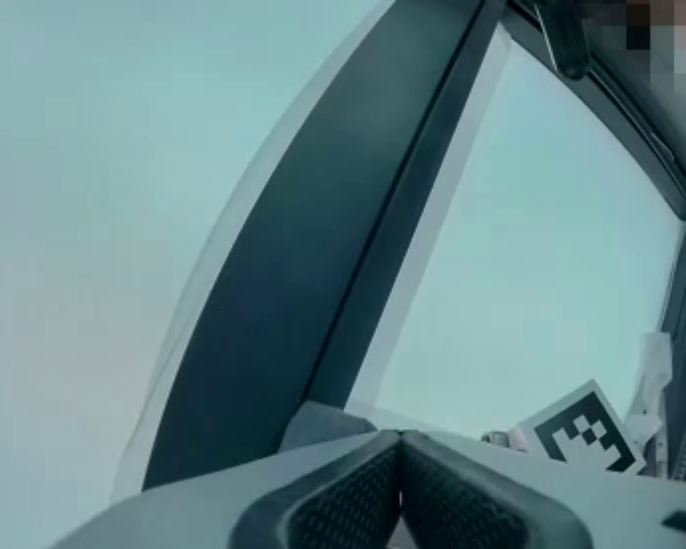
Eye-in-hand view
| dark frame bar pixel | column 358, row 195 |
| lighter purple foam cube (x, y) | not in the image |
